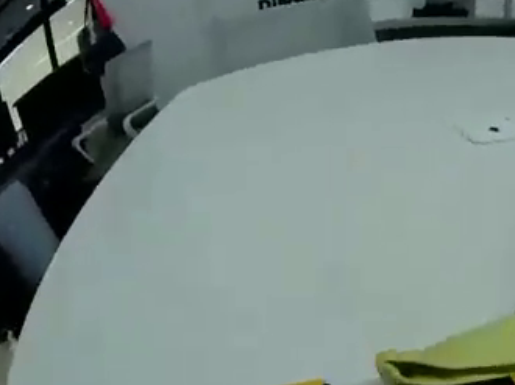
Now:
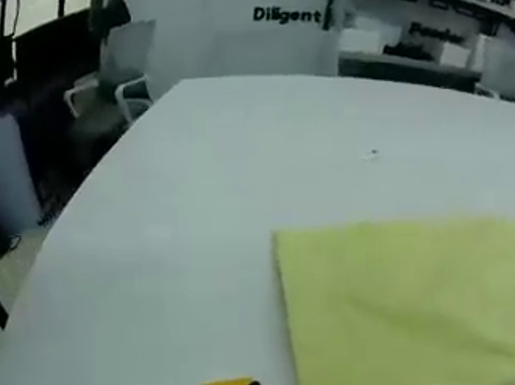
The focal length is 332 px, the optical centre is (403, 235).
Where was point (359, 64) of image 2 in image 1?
[390, 32]
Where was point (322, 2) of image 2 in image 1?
out of view
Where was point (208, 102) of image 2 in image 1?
[210, 105]
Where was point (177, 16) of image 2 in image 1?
[174, 29]
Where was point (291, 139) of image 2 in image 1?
[342, 131]
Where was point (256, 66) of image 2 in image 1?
[271, 50]
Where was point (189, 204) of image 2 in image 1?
[171, 322]
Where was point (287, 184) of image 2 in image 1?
[363, 230]
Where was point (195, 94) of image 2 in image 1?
[195, 100]
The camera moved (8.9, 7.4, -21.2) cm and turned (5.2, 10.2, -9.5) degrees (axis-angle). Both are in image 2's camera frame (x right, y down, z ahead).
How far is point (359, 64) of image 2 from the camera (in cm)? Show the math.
Same point in image 1: (390, 32)
Lens distortion: too large to triangulate
Depth by eye ≈ 217.2 cm
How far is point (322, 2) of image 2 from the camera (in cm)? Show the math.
Same point in image 1: out of view, so can't triangulate
Depth by eye ≈ 204.7 cm
